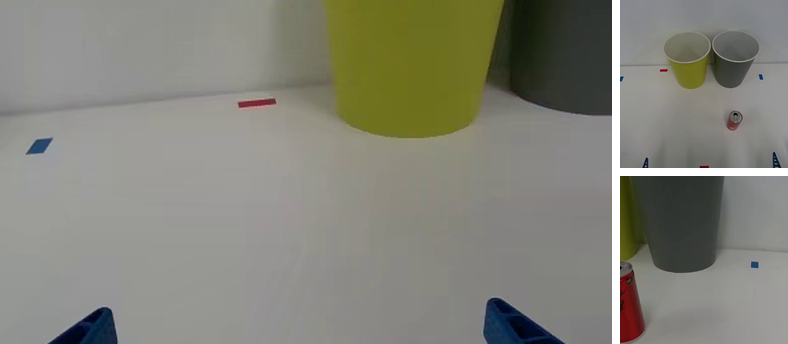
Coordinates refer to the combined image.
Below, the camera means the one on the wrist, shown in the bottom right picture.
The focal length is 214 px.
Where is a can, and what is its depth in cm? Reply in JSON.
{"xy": [621, 303], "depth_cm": 25.9}
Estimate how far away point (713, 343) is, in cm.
30.5
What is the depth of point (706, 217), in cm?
44.3
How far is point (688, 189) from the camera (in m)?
0.39
